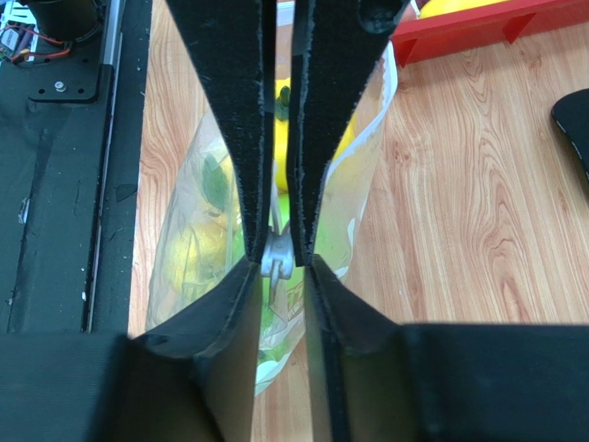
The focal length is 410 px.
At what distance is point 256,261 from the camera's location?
0.410ft

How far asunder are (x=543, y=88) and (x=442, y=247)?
0.25 metres

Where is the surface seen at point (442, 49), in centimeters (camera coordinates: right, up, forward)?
(17.1, 19.8, 47.2)

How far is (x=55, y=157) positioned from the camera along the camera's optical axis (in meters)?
0.40

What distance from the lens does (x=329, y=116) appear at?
0.09m

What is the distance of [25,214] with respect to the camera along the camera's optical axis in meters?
0.38

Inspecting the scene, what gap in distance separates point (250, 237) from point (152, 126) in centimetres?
35.5

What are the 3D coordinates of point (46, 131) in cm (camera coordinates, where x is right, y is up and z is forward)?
(-25.5, 9.2, 40.8)

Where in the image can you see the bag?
(196, 209)

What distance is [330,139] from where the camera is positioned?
3.52 inches

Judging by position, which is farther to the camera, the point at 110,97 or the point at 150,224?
the point at 110,97

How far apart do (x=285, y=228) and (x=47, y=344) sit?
0.09m

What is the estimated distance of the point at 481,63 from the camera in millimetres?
492

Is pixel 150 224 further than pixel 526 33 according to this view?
No

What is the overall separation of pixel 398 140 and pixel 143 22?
335 millimetres

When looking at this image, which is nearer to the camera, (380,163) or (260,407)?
(260,407)

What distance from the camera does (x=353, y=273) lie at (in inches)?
15.42

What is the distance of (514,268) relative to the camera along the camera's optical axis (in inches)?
16.06
